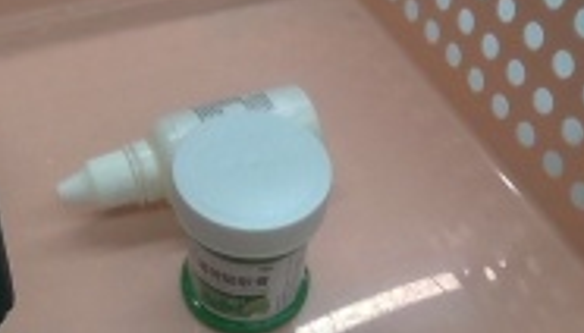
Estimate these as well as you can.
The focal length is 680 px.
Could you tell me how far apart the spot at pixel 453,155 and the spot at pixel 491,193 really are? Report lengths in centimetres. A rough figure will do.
2 cm

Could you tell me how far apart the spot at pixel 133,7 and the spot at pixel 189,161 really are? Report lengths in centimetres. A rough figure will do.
14 cm

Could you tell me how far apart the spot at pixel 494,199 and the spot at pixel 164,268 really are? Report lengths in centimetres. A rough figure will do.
12 cm

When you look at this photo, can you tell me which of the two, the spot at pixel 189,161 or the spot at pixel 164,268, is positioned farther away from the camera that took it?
the spot at pixel 164,268

